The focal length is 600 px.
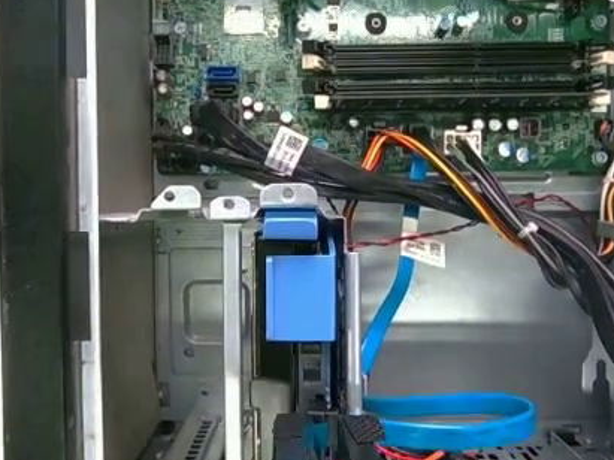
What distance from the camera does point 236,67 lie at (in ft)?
1.023

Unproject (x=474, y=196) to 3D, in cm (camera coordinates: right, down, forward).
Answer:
(7.4, -1.5, 26.6)

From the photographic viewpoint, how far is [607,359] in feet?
0.924

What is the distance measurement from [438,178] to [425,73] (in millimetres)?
63

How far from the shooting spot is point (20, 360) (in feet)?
0.543

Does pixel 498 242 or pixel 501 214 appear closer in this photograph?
pixel 501 214

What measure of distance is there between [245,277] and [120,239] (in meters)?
0.103

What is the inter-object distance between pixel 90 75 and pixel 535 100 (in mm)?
225

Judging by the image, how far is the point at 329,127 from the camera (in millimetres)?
316

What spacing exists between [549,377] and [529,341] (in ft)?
0.076

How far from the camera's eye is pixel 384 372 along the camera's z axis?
344 millimetres

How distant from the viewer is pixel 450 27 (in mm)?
316

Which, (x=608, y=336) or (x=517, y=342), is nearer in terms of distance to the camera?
(x=608, y=336)

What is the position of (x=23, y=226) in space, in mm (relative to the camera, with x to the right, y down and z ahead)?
(-80, -1, 164)

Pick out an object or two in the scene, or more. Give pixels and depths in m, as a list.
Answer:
- disk (301, 286): 0.181 m

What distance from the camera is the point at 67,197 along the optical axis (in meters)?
0.167

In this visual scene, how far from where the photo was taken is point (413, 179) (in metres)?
0.269

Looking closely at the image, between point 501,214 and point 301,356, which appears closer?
point 301,356
